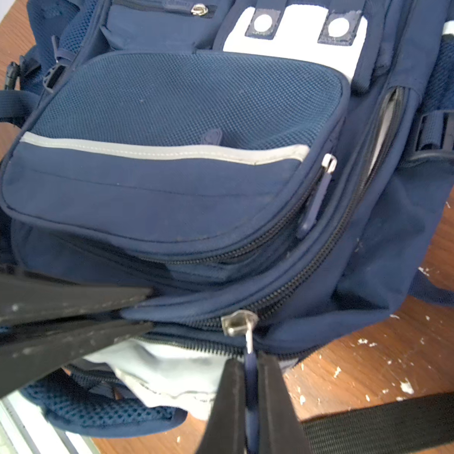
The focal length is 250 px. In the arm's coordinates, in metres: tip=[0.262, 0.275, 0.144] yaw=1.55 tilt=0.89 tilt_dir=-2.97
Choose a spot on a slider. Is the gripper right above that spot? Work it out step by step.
Slider: at (238, 322)
Going straight down, the gripper lands at: (234, 369)
Gap right in the image ~ 0.001 m
Gap up in the image ~ 0.015 m
Image right, in the arm's axes = (cos(yaw), sin(yaw)) = (cos(1.55), sin(1.55)) = (0.021, 1.000)
Image up, in the arm's axes = (-sin(yaw), cos(yaw)) = (-1.000, 0.021)
Move = gap right * image right + gap up * image up = 0.001 * (0.021, 1.000) + 0.015 * (-1.000, 0.021) = (-0.015, 0.001) m
Goal = tip + move = (0.262, 0.275) + (-0.015, 0.001) = (0.247, 0.276) m
Distance to move = sqrt((-0.015)**2 + 0.001**2) = 0.015 m
Lined up (within 0.02 m)? 0.015 < 0.02, so yes
